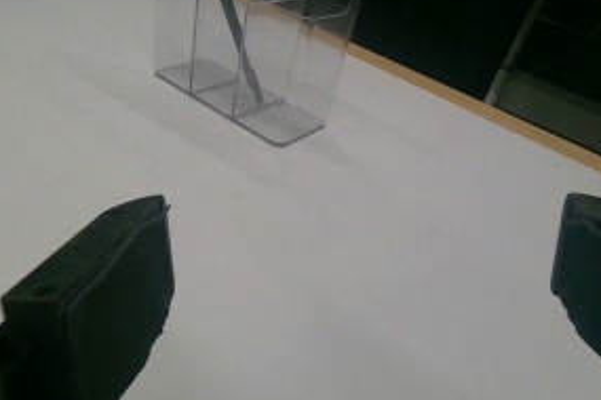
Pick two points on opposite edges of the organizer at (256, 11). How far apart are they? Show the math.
Physical size ≈ 13.3 cm
Edges: (156, 14), (342, 62)
Size in pixels = √((342 - 156)² + (62 - 14)²) = 192 px
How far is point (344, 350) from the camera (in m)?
0.189
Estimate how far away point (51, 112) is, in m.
0.273
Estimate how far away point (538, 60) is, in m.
1.580
